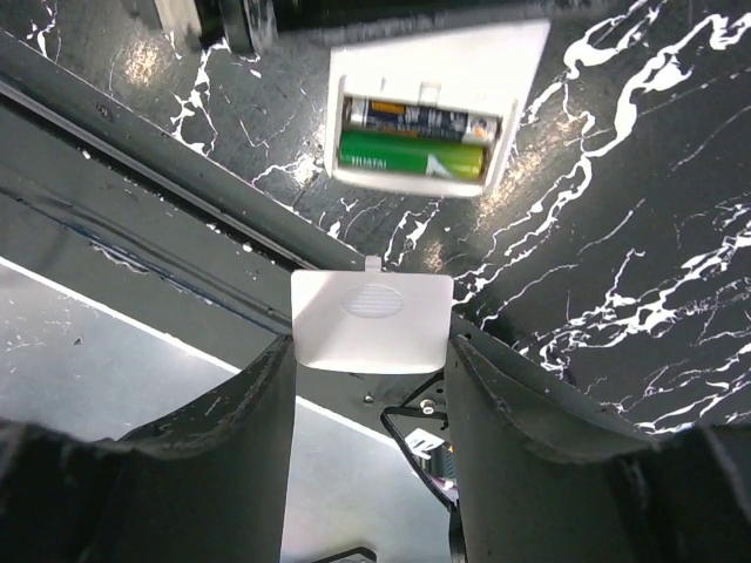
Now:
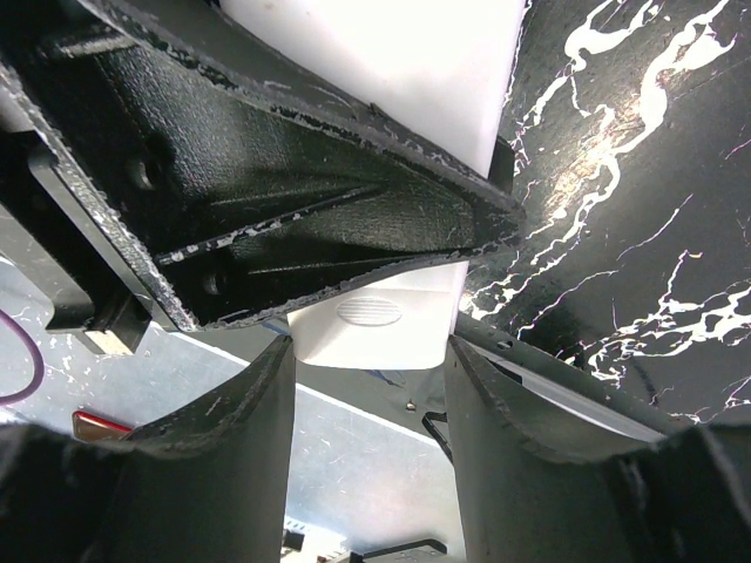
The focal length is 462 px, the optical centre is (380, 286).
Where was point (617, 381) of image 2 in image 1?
[561, 372]
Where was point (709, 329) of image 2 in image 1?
[641, 322]
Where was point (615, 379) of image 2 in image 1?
[560, 369]
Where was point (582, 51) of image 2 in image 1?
[577, 62]
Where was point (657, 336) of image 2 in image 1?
[600, 328]
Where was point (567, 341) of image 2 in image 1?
[524, 332]
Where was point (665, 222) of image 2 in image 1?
[621, 222]
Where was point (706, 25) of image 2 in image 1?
[673, 55]
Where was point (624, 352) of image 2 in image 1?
[571, 343]
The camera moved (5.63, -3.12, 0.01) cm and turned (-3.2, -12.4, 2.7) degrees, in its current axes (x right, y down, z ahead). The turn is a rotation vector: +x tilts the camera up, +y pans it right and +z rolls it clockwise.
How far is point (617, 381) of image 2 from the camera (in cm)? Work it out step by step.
In image 1: (561, 372)
Lens distortion: small
Without the rotation = (561, 372) rotated by (3.2, 12.4, -2.7) degrees = (691, 342)
Shift in x = 691 - 617 = 74 px
Pixels from centre = 691 - 380 = 311 px
Depth = (focal length · move right - pixels from centre · move ahead) / shift = (462 · 5.63 - 311 · 0.01) / 74 = (2601.06 - 3.11) / 74 = 2597.95 / 74 = 35.1 cm
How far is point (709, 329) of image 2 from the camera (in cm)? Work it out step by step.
In image 1: (641, 322)
Lens distortion: small
Without the rotation = (641, 322) rotated by (3.2, 12.4, -2.7) degrees = (794, 283)
Shift in x = 794 - 709 = 85 px
Pixels from centre = 794 - 380 = 414 px
Depth = (focal length · move right - pixels from centre · move ahead) / shift = (462 · 5.63 - 414 · 0.01) / 85 = (2601.06 - 4.14) / 85 = 2596.92 / 85 = 30.6 cm
